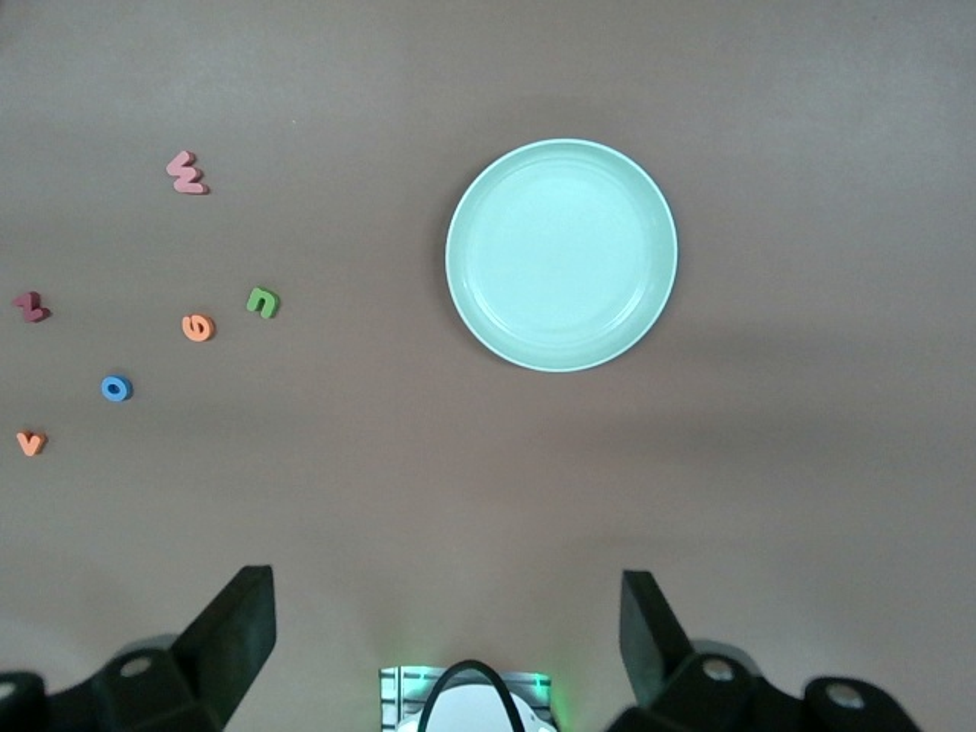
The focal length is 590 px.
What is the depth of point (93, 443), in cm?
59.7
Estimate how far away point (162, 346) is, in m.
0.564
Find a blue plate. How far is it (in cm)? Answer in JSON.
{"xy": [560, 237], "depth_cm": 52.2}
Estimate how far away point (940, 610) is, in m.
0.640
